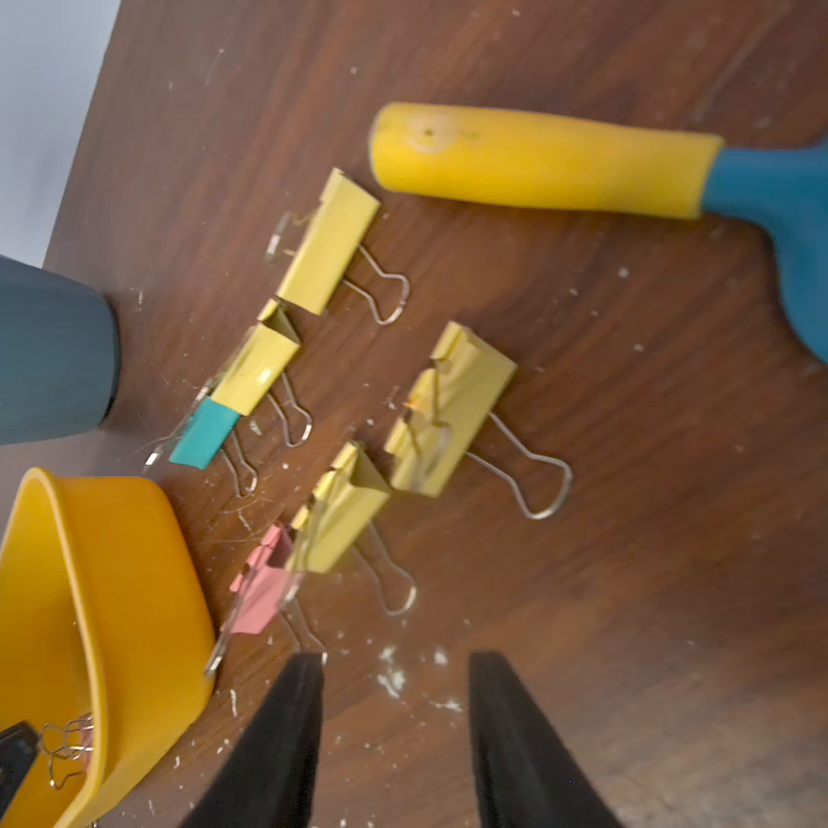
How long is the yellow handle, as best you can tell? Roughly is fine. -> Roughly 97 millimeters at its longest.
